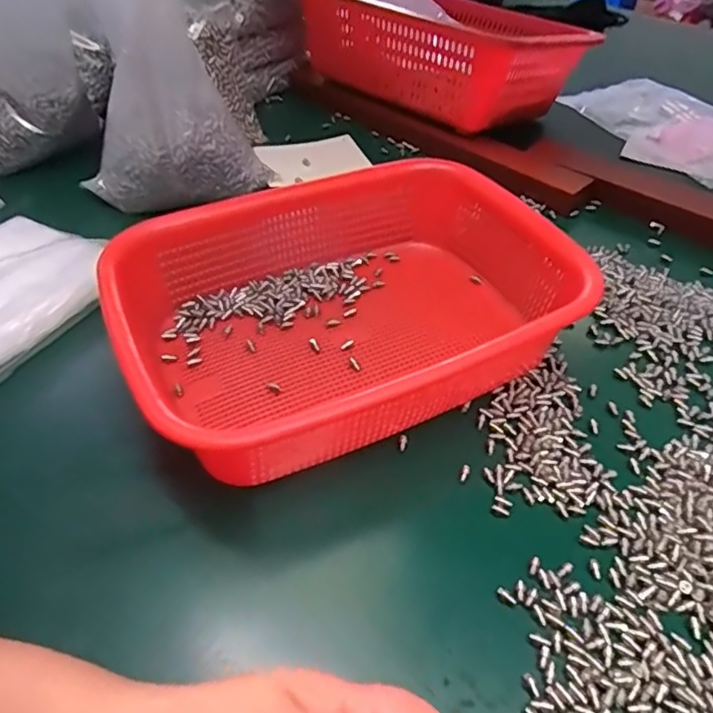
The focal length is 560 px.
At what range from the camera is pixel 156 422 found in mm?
258

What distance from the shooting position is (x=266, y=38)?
62.5 centimetres

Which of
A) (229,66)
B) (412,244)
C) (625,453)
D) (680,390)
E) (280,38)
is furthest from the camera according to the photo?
(280,38)

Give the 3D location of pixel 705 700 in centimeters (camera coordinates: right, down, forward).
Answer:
(15.4, 15.2, 24.6)

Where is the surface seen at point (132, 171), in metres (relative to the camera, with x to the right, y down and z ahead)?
(-0.187, -0.154, 0.466)

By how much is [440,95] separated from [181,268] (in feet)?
1.141

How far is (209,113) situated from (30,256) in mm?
186

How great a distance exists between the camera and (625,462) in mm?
333

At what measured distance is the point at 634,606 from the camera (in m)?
0.275

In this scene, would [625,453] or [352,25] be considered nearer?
[625,453]

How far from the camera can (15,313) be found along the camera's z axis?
391 millimetres

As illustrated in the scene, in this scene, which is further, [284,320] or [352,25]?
[352,25]

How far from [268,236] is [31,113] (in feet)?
0.889

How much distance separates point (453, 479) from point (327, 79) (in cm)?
54.5

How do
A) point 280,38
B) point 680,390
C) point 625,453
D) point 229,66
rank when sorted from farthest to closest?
point 280,38
point 229,66
point 680,390
point 625,453

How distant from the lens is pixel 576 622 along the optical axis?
26.9 cm

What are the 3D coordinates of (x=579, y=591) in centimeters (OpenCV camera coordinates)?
(11.1, 11.8, 27.9)

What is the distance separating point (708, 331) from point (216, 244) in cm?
36.4

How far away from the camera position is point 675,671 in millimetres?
254

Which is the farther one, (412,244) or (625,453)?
(412,244)

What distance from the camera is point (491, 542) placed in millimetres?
300

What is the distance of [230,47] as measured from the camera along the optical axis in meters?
0.540

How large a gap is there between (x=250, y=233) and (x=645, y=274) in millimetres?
314
